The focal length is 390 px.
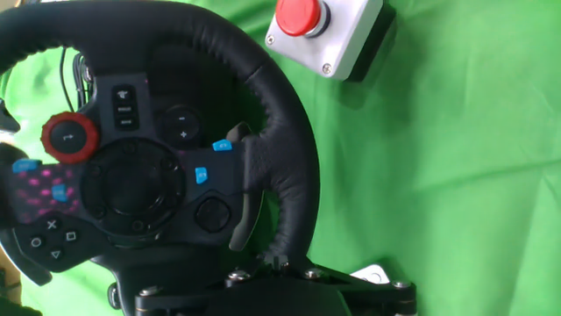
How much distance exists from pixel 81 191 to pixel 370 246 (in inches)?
9.49

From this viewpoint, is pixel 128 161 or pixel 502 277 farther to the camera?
pixel 502 277

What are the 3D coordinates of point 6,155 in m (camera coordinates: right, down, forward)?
(-0.190, 0.001, 0.272)

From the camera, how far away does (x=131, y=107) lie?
0.28 m

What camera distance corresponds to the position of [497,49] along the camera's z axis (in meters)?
0.30

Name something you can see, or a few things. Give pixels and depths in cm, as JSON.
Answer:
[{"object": "wheel", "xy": [280, 132], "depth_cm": 29.4}, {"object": "hub", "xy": [131, 179], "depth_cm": 27.9}]

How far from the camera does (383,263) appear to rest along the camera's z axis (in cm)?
35.5

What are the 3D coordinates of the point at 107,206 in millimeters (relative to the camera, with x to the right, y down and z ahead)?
(-122, 36, 275)

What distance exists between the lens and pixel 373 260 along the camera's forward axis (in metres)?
0.36

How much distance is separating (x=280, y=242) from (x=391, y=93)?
15.8cm

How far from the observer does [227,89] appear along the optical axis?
382 millimetres

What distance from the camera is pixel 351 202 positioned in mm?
366

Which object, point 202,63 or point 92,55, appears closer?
point 92,55

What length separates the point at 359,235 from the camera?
365mm

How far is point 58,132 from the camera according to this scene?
0.26m

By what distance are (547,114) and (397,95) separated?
0.11 m

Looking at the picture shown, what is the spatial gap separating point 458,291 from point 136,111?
0.29m
